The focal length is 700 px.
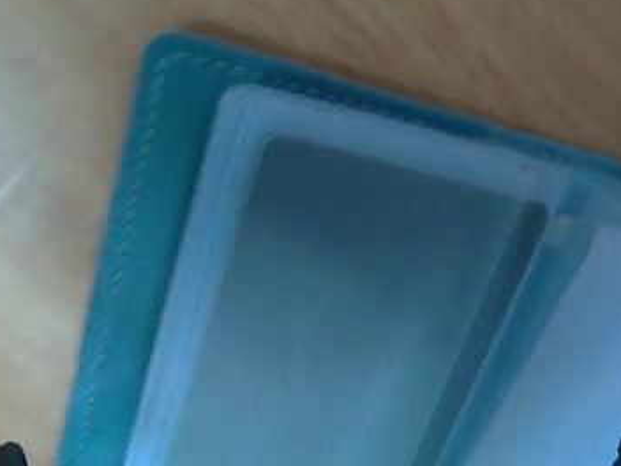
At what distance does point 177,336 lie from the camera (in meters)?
0.129

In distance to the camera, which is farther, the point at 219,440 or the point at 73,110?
the point at 219,440

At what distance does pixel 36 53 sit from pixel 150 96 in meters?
0.019

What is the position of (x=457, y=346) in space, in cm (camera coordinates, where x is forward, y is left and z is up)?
(13.6, -2.9, -2.2)

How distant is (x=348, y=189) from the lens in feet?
0.402

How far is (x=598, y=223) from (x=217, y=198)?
0.071 m

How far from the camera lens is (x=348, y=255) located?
0.415ft

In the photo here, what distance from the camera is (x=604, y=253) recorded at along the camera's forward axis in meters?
0.131

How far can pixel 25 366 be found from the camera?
0.131 m

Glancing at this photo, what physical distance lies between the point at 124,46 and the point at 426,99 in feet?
0.168

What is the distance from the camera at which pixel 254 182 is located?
0.395ft

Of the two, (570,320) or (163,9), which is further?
(570,320)

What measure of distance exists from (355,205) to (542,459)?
0.234ft

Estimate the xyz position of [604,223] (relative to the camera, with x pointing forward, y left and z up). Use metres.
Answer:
(0.130, -0.055, 0.002)

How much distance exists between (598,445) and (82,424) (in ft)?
0.351

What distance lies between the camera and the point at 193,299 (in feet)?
0.415

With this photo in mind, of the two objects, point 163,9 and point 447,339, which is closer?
point 163,9

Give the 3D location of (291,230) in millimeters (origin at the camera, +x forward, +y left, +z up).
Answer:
(124, 3, 0)

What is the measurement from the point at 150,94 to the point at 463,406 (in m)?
0.086

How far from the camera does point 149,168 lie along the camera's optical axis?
119 mm

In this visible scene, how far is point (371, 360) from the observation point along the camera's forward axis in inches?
5.30
